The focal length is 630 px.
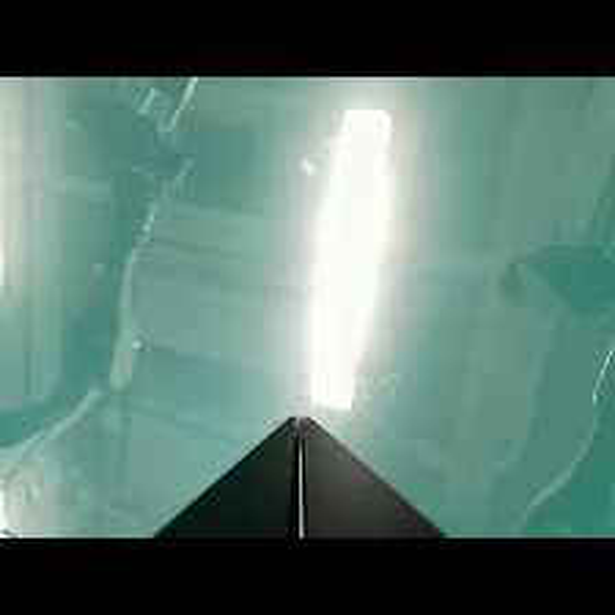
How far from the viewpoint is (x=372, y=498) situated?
120 mm

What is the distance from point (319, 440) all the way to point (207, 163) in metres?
0.28

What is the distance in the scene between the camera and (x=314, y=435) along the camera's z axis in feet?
0.51

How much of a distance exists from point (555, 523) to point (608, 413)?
71mm

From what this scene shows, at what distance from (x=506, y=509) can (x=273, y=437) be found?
0.26m

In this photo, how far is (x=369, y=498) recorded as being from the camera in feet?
0.39

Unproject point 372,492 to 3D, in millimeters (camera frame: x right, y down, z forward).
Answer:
(20, 30, 123)

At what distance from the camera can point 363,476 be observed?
131mm

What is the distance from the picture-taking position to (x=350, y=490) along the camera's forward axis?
12.4 centimetres

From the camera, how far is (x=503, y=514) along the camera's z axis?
0.36 m

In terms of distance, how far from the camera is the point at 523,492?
35.1cm

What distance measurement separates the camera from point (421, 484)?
37.7 centimetres

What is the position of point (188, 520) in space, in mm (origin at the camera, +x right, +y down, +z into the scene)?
(-14, 31, 110)

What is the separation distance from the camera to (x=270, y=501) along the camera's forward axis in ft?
0.38

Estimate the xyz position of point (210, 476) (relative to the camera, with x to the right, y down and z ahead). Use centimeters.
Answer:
(-4.1, 9.7, 45.2)
